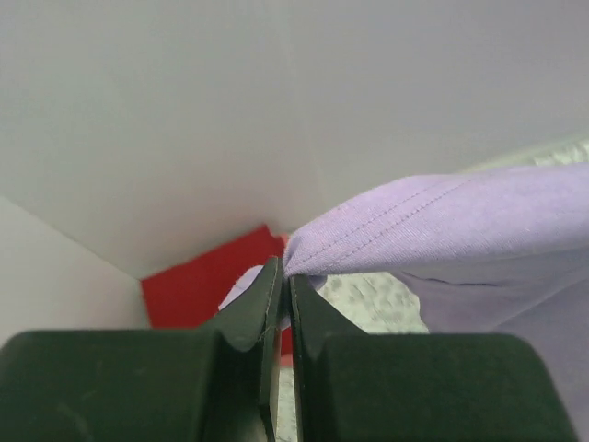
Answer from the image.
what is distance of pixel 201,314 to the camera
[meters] That's 0.583 metres.
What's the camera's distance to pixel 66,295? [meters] Around 0.453 metres.
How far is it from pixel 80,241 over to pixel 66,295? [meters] 0.086 metres
